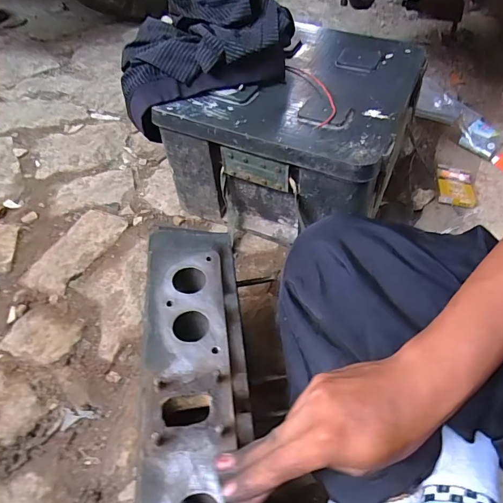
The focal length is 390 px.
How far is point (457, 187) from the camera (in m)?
0.78
